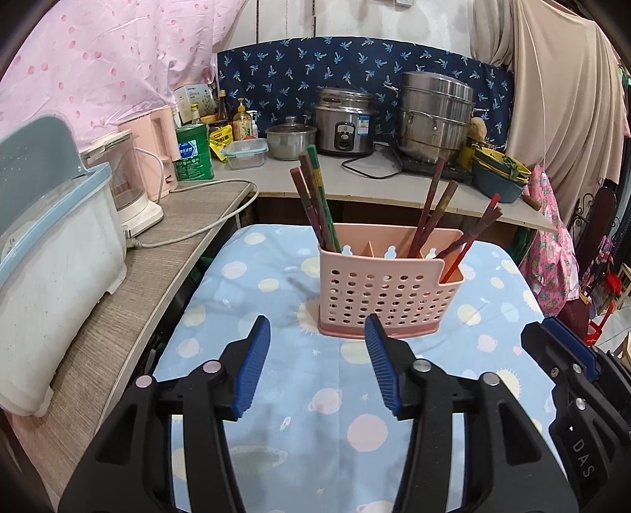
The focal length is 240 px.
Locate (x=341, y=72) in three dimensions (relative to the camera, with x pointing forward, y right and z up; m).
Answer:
(0.833, 0.111, 0.802)

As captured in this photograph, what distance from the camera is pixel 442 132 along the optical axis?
2.085 feet

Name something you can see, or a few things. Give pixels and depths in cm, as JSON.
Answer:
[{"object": "pink perforated holder", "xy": [388, 294], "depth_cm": 26.8}, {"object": "steel steamer pot", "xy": [434, 115], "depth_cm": 61.1}, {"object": "rice cooker", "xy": [347, 122], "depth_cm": 75.0}, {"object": "dark blue patterned cloth", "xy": [355, 67], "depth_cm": 81.1}]

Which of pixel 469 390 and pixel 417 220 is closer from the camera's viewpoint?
pixel 469 390

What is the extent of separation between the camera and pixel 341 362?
29.4 centimetres

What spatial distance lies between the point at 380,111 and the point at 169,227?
98.9 cm

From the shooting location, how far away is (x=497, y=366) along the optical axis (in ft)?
0.856

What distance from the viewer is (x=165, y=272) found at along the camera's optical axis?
13.19 inches

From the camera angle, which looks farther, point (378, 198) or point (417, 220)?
point (417, 220)

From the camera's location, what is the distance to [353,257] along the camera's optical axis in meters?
0.239

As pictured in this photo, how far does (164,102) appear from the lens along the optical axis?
627 millimetres

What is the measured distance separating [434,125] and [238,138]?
2.485ft

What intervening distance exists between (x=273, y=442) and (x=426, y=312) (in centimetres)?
25.2

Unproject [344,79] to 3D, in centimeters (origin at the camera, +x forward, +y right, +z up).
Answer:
(85.8, 12.4, 77.4)

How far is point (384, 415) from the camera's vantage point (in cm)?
23.5

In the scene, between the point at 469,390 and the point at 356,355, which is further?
the point at 356,355

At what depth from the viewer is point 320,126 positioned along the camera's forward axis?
0.802 metres

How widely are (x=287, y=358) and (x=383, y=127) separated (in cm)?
107.8
